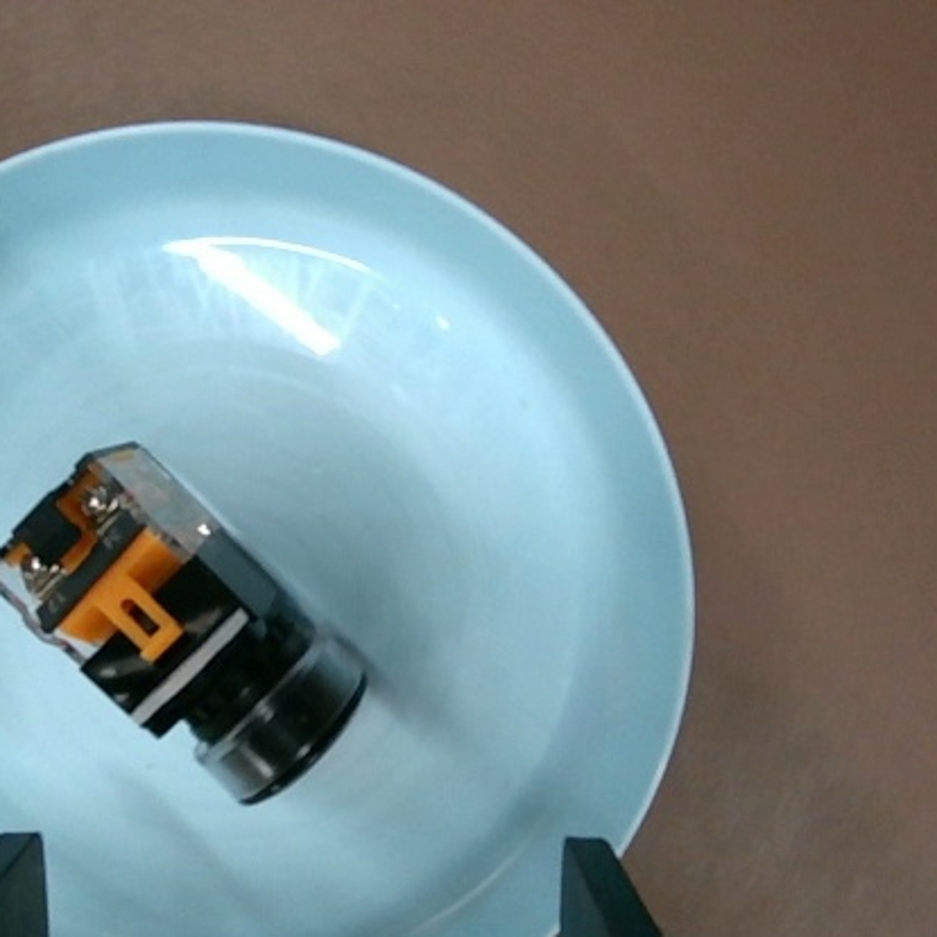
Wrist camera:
(1) to get to the plate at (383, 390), which way does the gripper go and how far on each axis
In inches, please. Tell me briefly.
Solution: 0.6 in to the right, 3.7 in up and 0.8 in forward.
